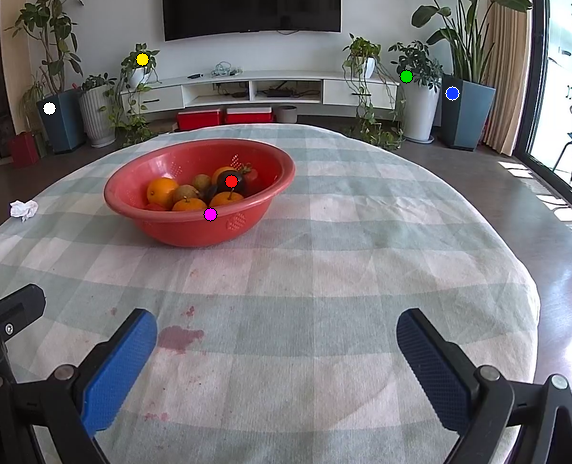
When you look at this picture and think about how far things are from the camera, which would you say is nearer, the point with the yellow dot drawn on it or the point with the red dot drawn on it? The point with the red dot drawn on it
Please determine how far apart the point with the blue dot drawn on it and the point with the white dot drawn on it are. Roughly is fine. About 324cm
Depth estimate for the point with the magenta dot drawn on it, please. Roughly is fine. About 21cm
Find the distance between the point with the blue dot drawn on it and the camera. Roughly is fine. About 172cm
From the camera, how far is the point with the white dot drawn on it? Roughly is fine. About 171cm
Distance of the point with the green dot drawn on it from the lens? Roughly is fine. About 177cm
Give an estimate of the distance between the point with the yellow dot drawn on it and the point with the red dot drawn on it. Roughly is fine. About 216cm
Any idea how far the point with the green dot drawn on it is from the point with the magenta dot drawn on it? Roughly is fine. About 213cm
